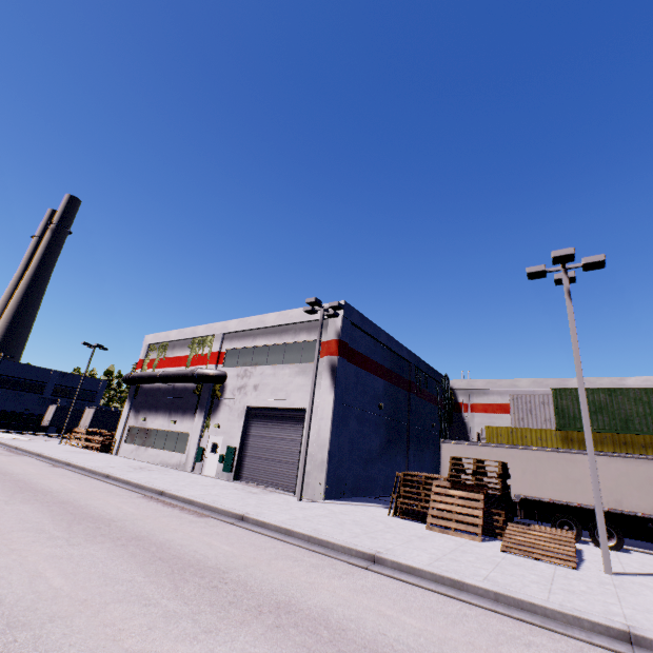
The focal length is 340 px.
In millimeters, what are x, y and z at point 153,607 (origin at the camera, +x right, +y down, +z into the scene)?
(-2799, 4555, 5477)

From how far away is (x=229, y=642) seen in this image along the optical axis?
4.75m

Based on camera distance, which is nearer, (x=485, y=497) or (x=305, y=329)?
(x=485, y=497)

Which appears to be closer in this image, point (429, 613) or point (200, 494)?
point (429, 613)

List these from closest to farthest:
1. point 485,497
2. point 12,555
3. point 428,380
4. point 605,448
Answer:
point 12,555 < point 485,497 < point 605,448 < point 428,380

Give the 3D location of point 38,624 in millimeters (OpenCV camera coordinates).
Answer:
(-3984, 4132, 4704)

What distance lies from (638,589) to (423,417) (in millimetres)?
21827

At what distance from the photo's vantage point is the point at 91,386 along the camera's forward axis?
63.2 metres

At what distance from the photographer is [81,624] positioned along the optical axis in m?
4.81

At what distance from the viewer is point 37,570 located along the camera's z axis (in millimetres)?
6323

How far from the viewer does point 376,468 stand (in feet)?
72.1

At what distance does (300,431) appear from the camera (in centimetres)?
1961

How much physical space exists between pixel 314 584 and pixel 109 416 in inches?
1665

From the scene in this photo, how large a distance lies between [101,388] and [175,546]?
6842 cm

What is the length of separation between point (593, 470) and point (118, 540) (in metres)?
13.5

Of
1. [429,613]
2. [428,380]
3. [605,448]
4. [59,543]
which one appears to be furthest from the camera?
[428,380]

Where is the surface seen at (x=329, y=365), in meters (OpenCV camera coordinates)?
(0.16, 2.33, 19.41)

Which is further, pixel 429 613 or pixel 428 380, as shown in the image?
pixel 428 380

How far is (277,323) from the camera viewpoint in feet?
75.7

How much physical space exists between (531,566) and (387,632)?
20.5 feet

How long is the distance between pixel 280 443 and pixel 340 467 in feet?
12.7

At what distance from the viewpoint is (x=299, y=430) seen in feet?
64.5

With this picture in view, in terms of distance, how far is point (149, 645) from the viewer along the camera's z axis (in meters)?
4.51
